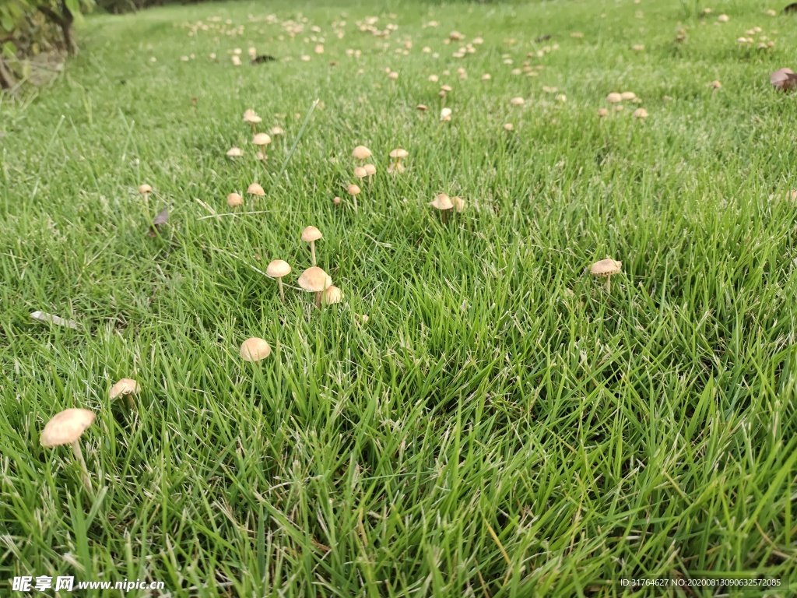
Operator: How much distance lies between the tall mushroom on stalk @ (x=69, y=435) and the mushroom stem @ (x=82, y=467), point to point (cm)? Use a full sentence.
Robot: The real-world distance between the tall mushroom on stalk @ (x=69, y=435) and the mushroom stem @ (x=82, y=467) is approximately 2 centimeters.
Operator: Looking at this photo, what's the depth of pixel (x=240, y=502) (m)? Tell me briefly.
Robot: Along the camera's viewing axis, pixel (x=240, y=502) is 0.30 meters out.
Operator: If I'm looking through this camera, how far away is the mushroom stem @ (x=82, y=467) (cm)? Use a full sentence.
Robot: The estimated depth of the mushroom stem @ (x=82, y=467) from the camera is 30 centimeters.
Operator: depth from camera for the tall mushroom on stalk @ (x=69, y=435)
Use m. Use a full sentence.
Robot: The estimated depth of the tall mushroom on stalk @ (x=69, y=435) from the camera is 0.29 meters.
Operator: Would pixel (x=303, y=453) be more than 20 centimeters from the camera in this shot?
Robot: Yes
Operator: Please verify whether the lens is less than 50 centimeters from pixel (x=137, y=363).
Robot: Yes
